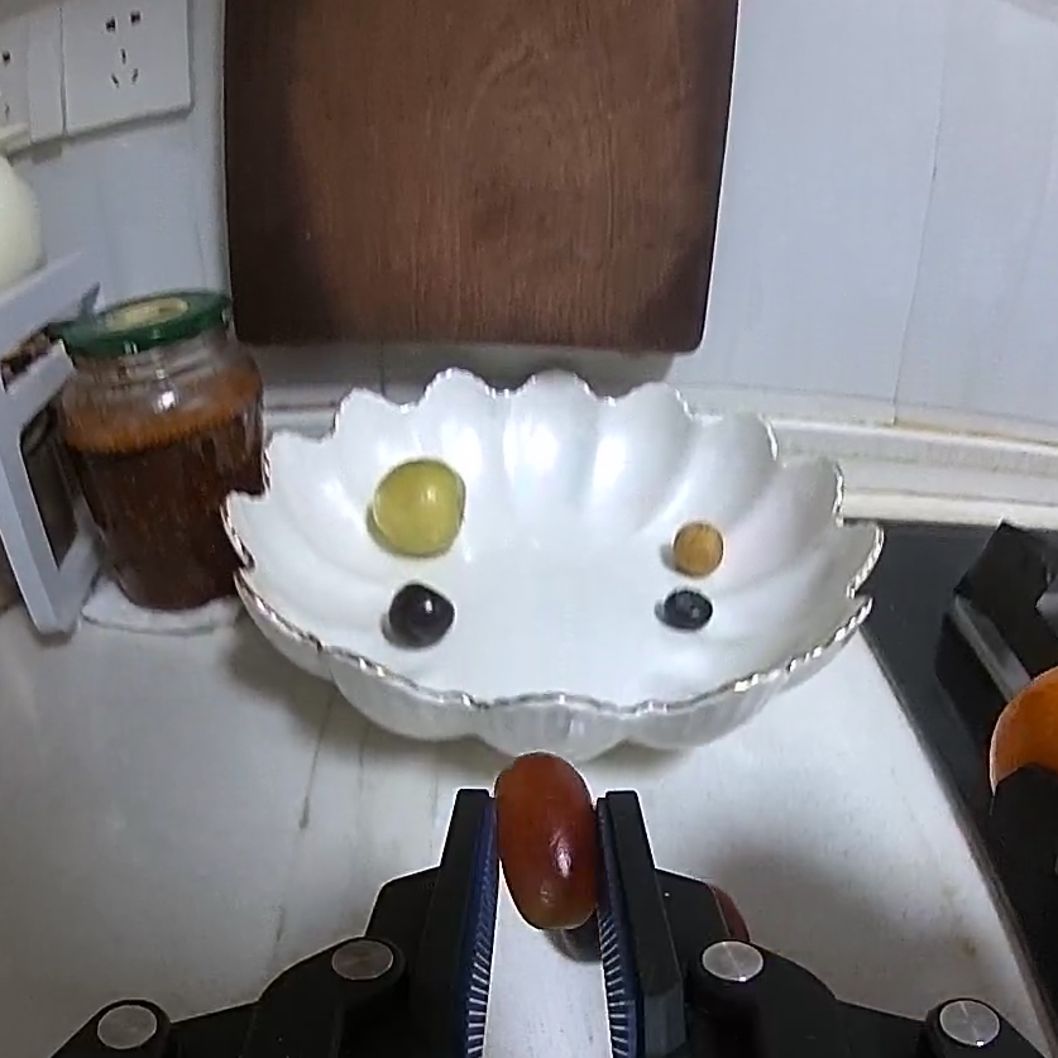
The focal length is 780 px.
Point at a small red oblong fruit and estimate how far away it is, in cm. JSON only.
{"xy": [546, 853], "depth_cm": 11.2}
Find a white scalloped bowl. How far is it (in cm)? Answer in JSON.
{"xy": [755, 692], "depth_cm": 23.9}
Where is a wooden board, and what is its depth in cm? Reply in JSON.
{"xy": [484, 48], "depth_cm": 31.4}
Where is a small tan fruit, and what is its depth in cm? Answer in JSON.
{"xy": [697, 547], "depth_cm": 37.8}
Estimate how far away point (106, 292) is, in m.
0.378
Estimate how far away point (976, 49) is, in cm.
32.2
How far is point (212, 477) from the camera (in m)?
0.328
